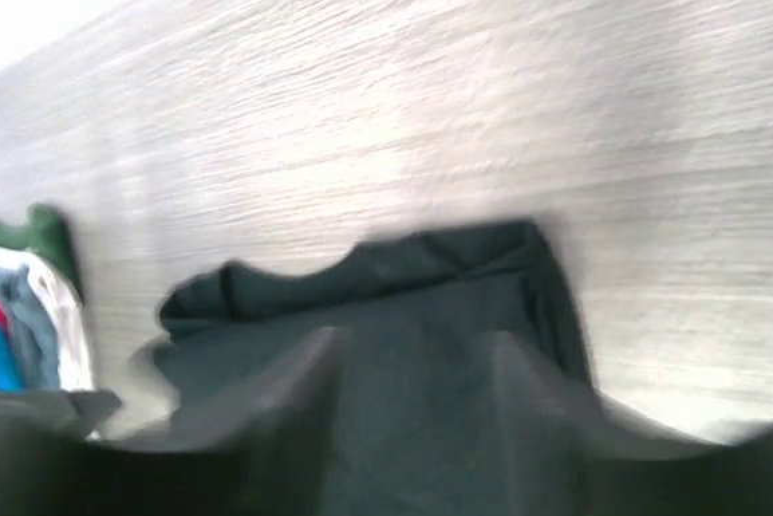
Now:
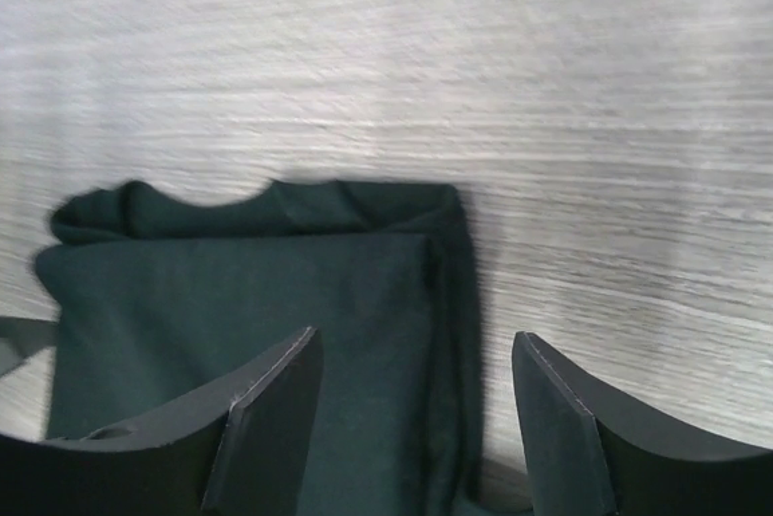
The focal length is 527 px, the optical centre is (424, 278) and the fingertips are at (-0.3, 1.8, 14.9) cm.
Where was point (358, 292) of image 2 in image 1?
[462, 336]
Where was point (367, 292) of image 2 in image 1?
[472, 337]
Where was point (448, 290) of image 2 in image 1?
[548, 320]
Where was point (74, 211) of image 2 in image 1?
[179, 302]
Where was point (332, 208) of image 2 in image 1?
[420, 260]
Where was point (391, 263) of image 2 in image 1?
[492, 306]
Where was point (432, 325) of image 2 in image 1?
[536, 354]
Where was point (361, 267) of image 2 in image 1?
[462, 314]
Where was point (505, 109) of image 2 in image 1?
[567, 140]
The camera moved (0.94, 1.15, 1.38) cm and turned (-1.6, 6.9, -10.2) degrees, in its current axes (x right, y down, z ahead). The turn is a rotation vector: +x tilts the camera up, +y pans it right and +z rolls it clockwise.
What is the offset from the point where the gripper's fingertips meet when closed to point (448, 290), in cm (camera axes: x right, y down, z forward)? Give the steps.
Match in image 1: (548, 320)
Lens distortion: small
Without the rotation = (548, 320) rotated by (1.6, -6.9, 10.2) degrees = (475, 320)
Shift in y = 320 - 290 = 30 px
Pixels from centre = 320 - 278 = 42 px
Depth = (focal length · move down - pixels from centre · move ahead) / shift = (527 · 1.15 - 42 · 1.38) / 30 = (606.05 - 57.96) / 30 = 548.09 / 30 = 18.3 cm
Right of the camera = (x - centre x) · depth / focal length = (448 - 424) · 18.3 / 527 = 0.8 cm
Down from the camera = (y - centre y) · depth / focal length = (290 - 278) · 18.3 / 527 = 0.4 cm
From the fingertips = (right, down, depth) - fingertips = (0.8, 0.4, 18.3) - (-0.3, 1.8, 14.9) = (1.1, -1.4, 3.4) cm
Would the fingertips close on that exact spot? no
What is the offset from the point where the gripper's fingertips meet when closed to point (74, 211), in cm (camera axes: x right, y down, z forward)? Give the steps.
Match in image 1: (179, 302)
Lens distortion: small, but there's too little parallax to triangulate reliably
Estimated depth ≈ 29.4 cm
Right of the camera ≈ -19.8 cm
Down from the camera ≈ -3.8 cm
From the fingertips = (right, down, depth) - fingertips = (-19.8, -3.8, 29.4) - (-0.3, 1.8, 14.9) = (-19.5, -5.6, 14.5) cm
Would the fingertips close on that exact spot? no
